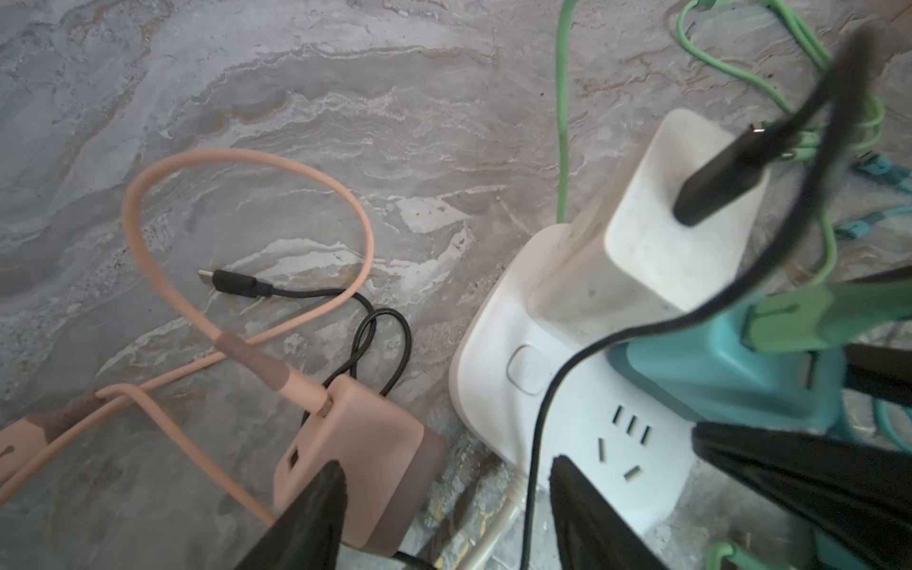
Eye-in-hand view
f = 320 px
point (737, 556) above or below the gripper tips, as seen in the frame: below
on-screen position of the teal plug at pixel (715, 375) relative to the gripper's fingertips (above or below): above
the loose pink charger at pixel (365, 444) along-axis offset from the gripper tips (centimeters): 1
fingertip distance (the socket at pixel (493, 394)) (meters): 0.03
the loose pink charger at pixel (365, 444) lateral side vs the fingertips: left
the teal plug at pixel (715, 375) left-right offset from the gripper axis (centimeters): right 8
